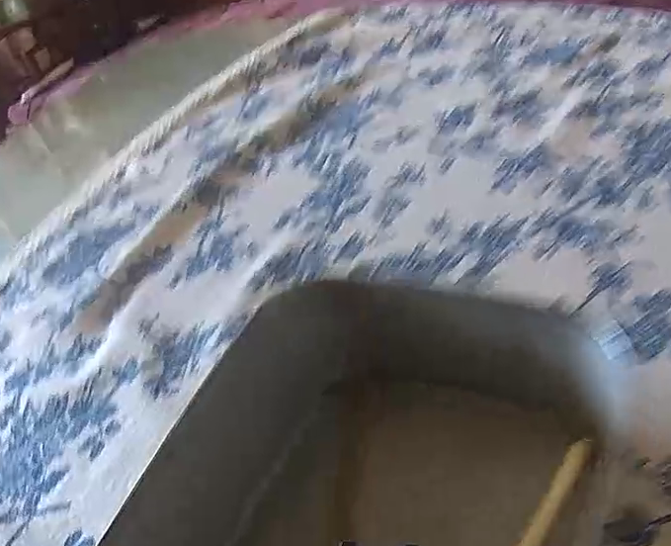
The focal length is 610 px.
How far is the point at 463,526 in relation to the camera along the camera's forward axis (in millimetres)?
180

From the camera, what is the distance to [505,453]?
0.642 feet

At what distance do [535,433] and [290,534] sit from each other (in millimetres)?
93

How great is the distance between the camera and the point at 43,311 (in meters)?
0.363

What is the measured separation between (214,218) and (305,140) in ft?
0.314

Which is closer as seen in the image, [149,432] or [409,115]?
[149,432]

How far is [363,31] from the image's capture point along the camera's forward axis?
2.021 feet

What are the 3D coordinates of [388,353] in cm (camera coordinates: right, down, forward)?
(1.9, 2.9, 21.9)

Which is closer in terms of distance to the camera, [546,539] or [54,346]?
[546,539]

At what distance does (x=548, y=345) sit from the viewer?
17.7cm

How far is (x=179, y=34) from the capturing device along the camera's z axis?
1451 millimetres

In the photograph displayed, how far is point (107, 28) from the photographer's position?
5.399 feet

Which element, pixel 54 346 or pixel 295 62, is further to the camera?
pixel 295 62

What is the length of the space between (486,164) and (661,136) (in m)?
0.114

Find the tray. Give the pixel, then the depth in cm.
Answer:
(144,540), 16.2 cm

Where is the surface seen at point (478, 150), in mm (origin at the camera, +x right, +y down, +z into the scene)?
(85, -77, 361)

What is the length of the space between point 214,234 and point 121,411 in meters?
0.132

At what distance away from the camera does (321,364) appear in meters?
0.225
